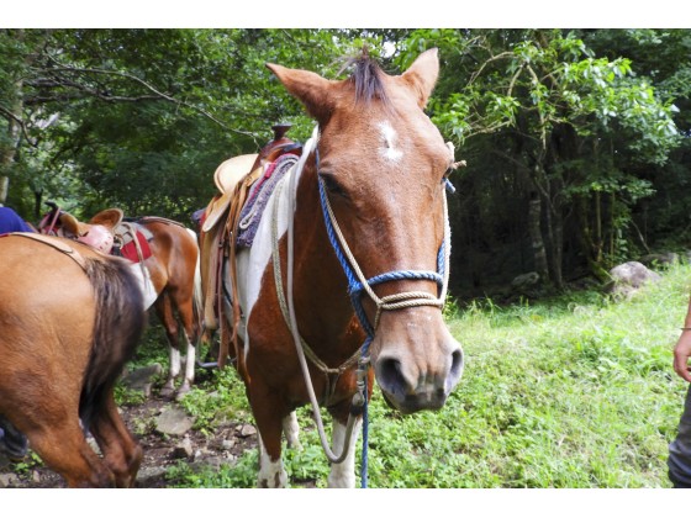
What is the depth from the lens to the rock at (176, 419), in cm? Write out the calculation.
Edges: (154, 421), (193, 421)
Physical span across the line of sight: about 35.6 cm
Apparent span = 193 - 154 = 39 px
Focal length: about 450 px
Depth = focal length * physical span / apparent span = 450 * 35.6 / 39 = 410.8 cm
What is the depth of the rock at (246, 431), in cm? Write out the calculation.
Edges: (237, 431), (256, 431)
Physical span across the line of sight: about 16.2 cm
Apparent span = 256 - 237 = 19 px
Depth = focal length * physical span / apparent span = 450 * 16.2 / 19 = 383.7 cm
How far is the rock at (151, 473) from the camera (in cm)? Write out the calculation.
Edges: (136, 478), (166, 470)
Physical span across the line of sight: about 22.1 cm
Apparent span = sqrt((166 - 136)^2 + (478 - 470)^2) = 31 px
Depth = focal length * physical span / apparent span = 450 * 22.1 / 31 = 320.8 cm
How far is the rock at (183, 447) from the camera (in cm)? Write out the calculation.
Edges: (185, 436), (185, 458)
Physical span across the line of sight: about 16.6 cm
Apparent span = 458 - 436 = 22 px
Depth = focal length * physical span / apparent span = 450 * 16.6 / 22 = 339.5 cm
